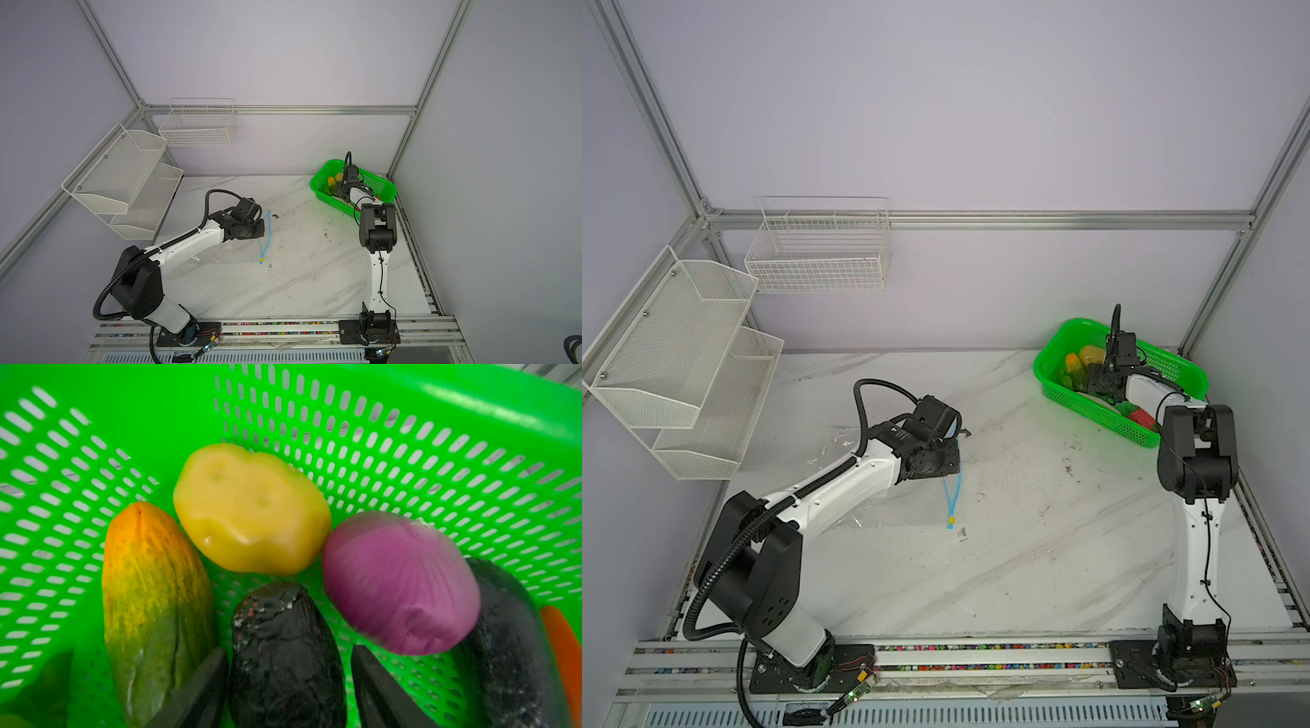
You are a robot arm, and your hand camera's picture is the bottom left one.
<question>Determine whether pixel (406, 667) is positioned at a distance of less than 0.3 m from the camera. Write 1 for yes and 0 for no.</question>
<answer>1</answer>
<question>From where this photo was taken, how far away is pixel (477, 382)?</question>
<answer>From the lens, pixel (477, 382) is about 0.080 m away.</answer>
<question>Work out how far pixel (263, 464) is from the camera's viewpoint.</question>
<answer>In camera coordinates, pixel (263, 464) has a depth of 0.111 m.</answer>
